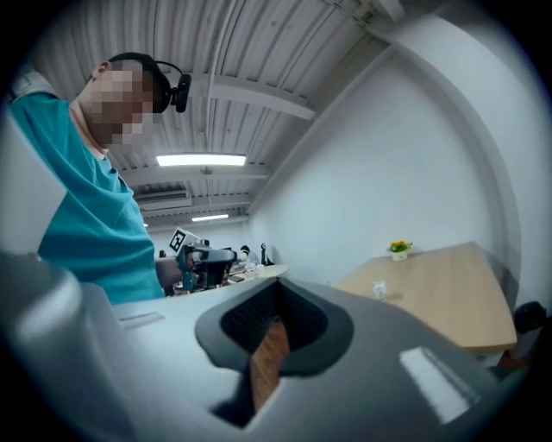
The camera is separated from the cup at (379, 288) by 49 cm.
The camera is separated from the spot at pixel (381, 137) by 96 cm.
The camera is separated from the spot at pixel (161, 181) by 211 cm.
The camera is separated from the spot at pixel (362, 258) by 134 cm.
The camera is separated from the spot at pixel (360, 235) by 135 cm.
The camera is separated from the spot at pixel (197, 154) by 144 cm.
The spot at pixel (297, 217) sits 241 cm from the camera.
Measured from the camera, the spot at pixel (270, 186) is 325 cm away.
